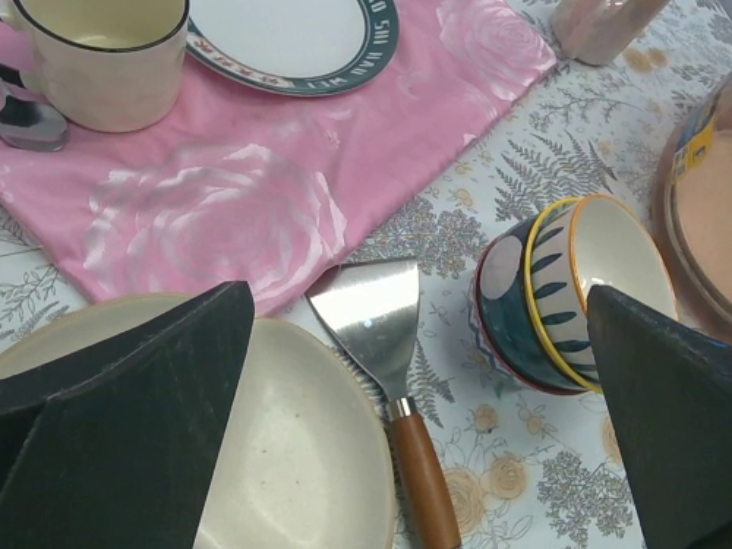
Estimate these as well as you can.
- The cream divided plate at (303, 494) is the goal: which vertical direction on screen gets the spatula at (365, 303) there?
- Down.
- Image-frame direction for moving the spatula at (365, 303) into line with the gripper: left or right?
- Right.
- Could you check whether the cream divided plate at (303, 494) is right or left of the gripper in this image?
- Left.
